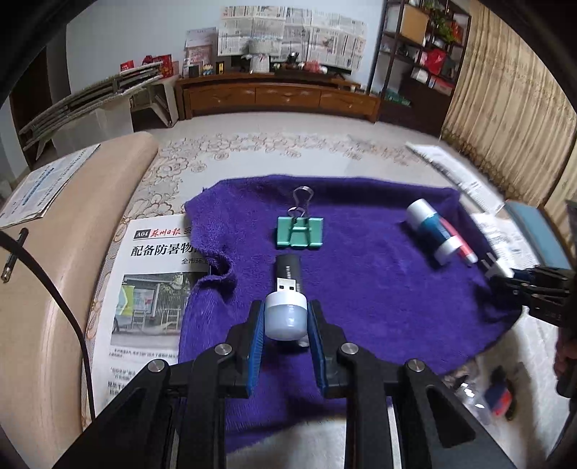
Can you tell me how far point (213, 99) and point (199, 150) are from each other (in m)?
1.63

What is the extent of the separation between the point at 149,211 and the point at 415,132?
8.909ft

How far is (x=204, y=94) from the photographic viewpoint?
1404 millimetres

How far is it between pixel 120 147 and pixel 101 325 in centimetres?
28.0

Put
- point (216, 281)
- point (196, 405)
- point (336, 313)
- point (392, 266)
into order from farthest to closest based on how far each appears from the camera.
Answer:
point (392, 266) → point (336, 313) → point (216, 281) → point (196, 405)

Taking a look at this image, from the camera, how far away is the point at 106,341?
13.2 centimetres

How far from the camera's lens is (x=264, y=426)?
0.357 feet

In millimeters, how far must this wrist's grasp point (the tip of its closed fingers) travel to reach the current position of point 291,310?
24

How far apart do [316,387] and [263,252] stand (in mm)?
122

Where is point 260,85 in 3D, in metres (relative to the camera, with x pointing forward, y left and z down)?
(1.439, 0.202, -1.356)

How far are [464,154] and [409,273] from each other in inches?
110.85

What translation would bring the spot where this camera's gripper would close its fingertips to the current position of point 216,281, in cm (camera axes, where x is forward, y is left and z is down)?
(0.7, 4.4, -1.5)

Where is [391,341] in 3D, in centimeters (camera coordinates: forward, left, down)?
(15.4, -8.6, 7.3)

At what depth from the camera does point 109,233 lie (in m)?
0.20

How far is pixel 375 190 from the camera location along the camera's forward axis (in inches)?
9.47

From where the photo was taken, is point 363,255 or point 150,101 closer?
point 363,255

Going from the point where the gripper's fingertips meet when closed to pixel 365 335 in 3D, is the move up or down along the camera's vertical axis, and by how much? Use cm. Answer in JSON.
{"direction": "down", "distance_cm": 3.1}

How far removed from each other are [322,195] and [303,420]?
0.21 meters

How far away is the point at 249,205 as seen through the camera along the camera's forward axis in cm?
22.1

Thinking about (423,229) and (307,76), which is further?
(307,76)

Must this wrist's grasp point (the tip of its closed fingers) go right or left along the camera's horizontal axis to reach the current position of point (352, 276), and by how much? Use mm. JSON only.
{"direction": "right", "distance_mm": 60}

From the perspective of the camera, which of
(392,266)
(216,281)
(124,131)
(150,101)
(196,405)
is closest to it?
(196,405)

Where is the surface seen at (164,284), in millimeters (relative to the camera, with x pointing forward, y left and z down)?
(175, 107, 29)

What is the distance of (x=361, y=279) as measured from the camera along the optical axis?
19.0cm

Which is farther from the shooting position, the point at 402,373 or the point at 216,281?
the point at 216,281

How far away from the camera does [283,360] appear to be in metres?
0.14

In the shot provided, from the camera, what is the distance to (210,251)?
0.15m
